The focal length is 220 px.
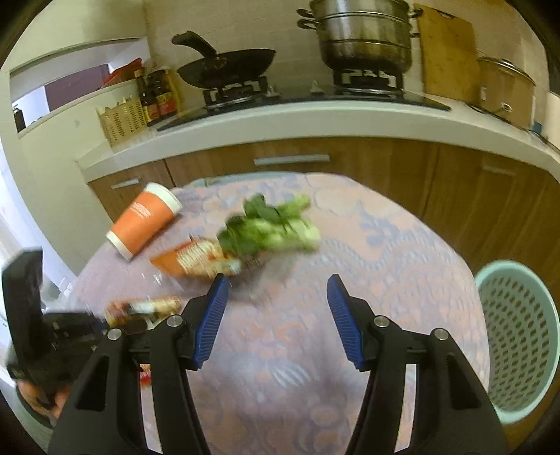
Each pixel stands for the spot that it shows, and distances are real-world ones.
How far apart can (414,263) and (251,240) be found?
0.565 ft

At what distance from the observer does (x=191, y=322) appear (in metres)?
0.076

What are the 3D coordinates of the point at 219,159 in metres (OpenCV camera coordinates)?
(-0.123, -0.144, 0.420)

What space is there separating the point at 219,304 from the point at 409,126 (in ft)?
1.280

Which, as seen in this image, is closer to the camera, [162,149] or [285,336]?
[285,336]

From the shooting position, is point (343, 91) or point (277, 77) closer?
point (343, 91)

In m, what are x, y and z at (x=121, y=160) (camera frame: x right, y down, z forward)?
(-0.413, -0.179, 0.437)

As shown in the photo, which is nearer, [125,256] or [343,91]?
[125,256]

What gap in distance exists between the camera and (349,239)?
0.235 meters

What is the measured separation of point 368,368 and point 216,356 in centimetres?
14.8

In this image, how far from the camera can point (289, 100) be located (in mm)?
389

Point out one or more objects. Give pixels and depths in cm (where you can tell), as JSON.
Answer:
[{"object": "greens", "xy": [272, 231], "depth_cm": 21.8}, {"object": "kitchen counter", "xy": [315, 123], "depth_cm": 33.2}, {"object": "pale green perforated basket", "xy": [518, 336]}]

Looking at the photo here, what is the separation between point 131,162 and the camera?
17.35 inches

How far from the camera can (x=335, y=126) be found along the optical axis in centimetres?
33.0

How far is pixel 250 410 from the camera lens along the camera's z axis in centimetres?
12.3

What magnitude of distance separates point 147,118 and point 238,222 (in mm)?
820

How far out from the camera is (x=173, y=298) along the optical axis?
0.643 feet

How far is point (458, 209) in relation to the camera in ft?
1.272
